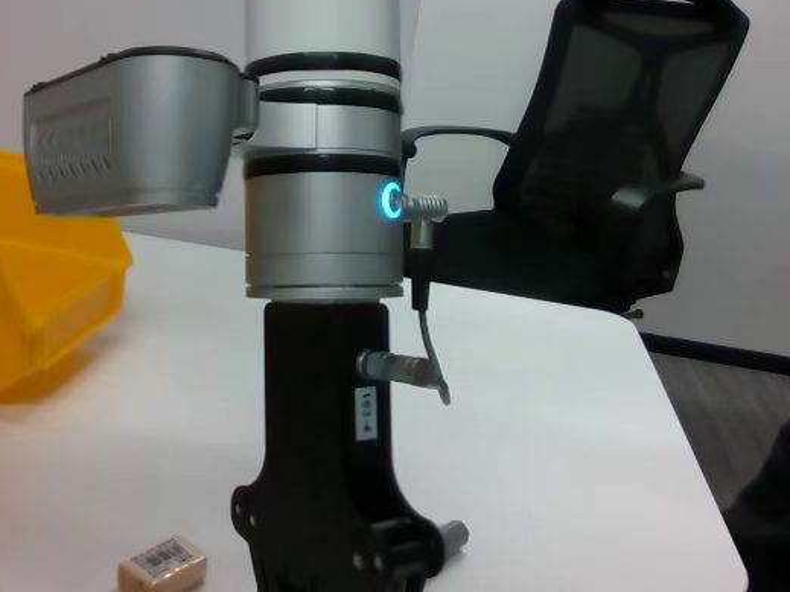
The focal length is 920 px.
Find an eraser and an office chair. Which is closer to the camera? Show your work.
Eraser: at (162, 563), depth ≈ 39.2 cm
Office chair: at (608, 136), depth ≈ 224.2 cm
Depths: 39.2 < 224.2
Answer: eraser
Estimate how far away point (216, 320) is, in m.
0.70
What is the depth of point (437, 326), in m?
0.74
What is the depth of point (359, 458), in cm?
30.1
